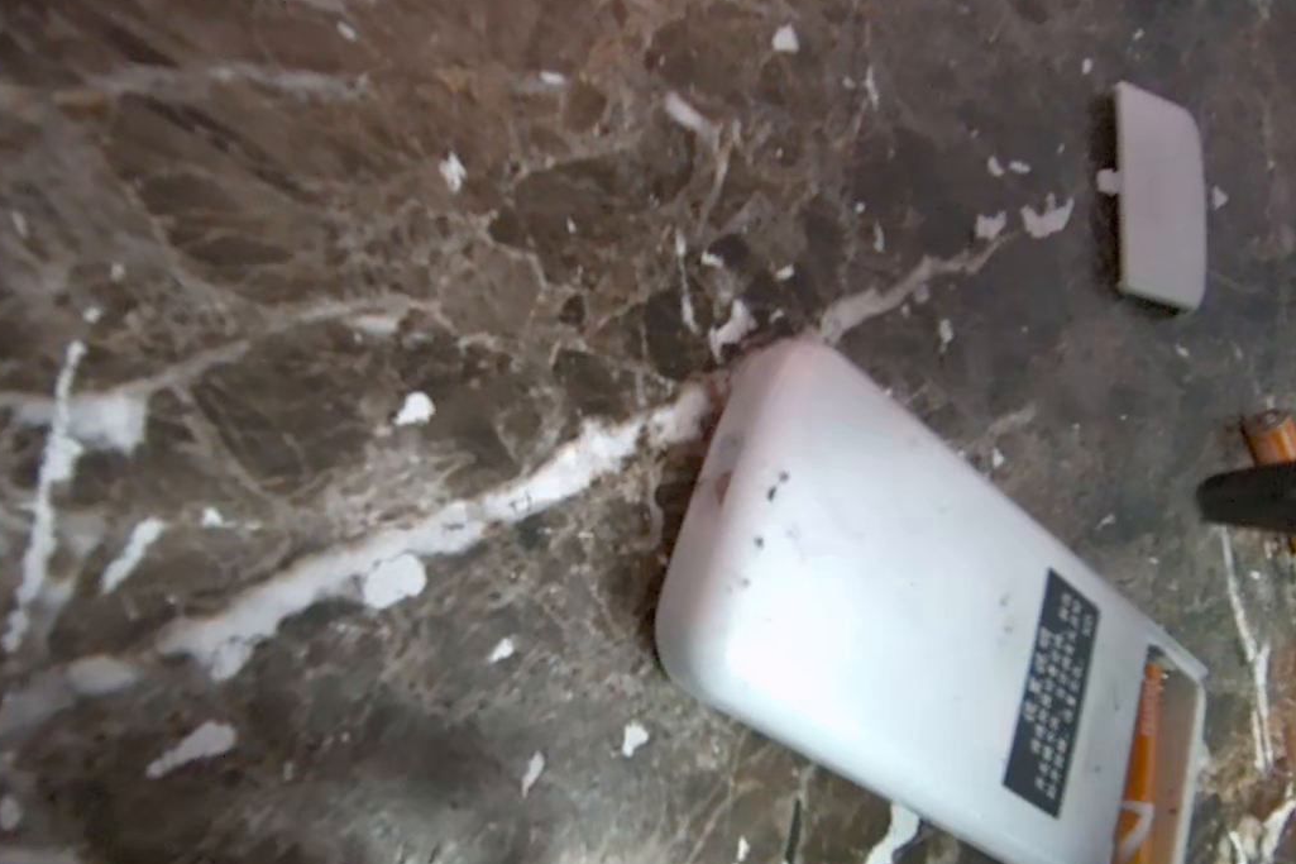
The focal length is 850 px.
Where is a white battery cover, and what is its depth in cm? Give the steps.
Position in the image: (1157, 203)
Opposite edges: (1159, 97), (1165, 304)
Apparent size = √((1165 − 1159)² + (304 − 97)²) = 207 px
Actual size ≈ 5.0 cm
Depth = focal length × actual size / apparent size = 850 × 5.0 / 207 = 20.5 cm
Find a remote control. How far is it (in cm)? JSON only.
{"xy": [881, 611], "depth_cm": 12.7}
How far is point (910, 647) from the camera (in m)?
0.130
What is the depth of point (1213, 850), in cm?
21.0
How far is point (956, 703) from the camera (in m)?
0.135
